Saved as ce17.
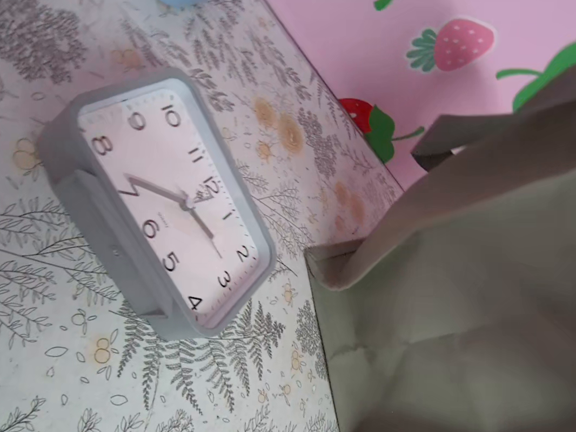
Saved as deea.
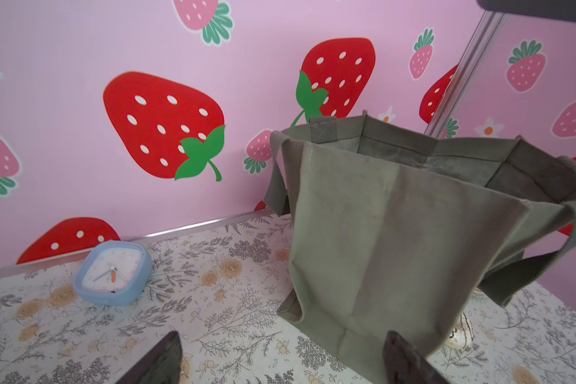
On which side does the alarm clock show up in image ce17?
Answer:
left
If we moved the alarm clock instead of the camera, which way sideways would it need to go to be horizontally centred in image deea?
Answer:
right
